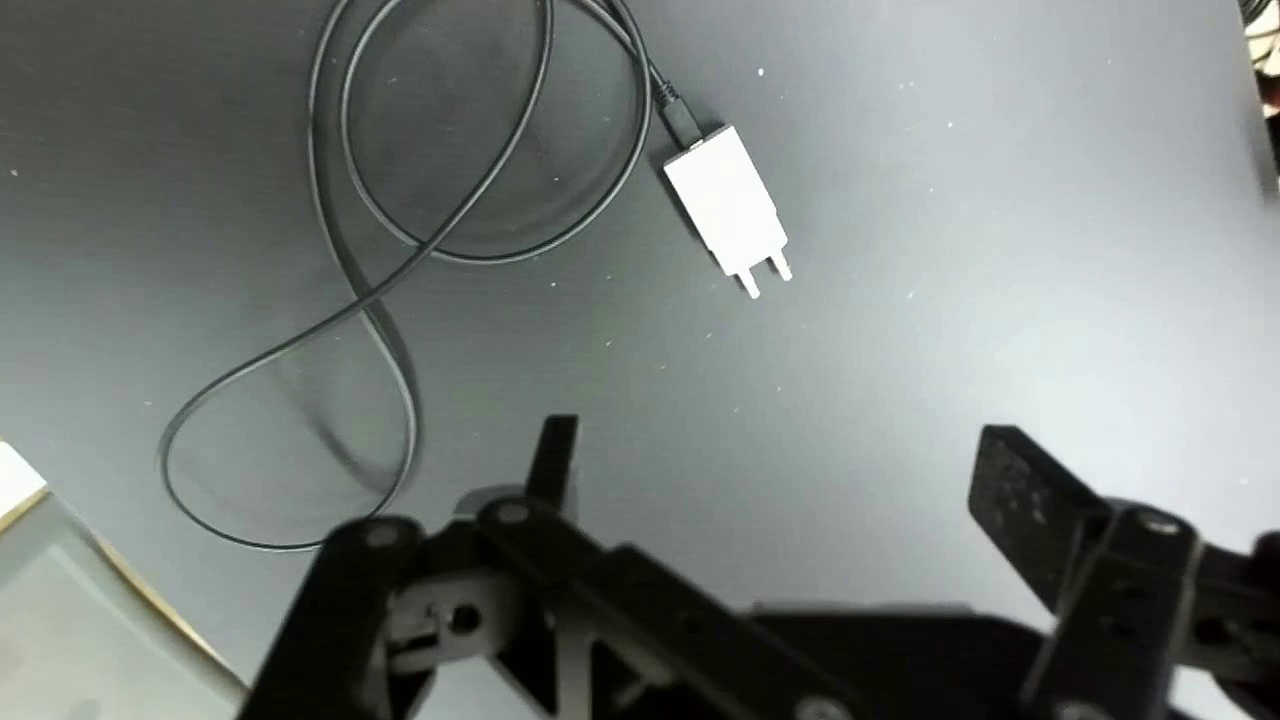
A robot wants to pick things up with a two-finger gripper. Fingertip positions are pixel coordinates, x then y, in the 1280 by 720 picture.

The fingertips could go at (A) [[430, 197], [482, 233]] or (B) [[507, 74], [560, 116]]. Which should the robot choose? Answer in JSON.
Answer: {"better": "A", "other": "slips"}

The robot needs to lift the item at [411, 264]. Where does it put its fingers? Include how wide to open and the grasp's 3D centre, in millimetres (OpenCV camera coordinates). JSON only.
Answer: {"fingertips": [[438, 196], [479, 231]], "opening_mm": 27, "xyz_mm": [-96, -78, 383]}

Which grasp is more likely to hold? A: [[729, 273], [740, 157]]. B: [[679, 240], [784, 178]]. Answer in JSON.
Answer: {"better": "B", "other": "finger_hits_object"}

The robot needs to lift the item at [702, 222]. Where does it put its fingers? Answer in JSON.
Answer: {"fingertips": [[684, 245], [787, 188]]}

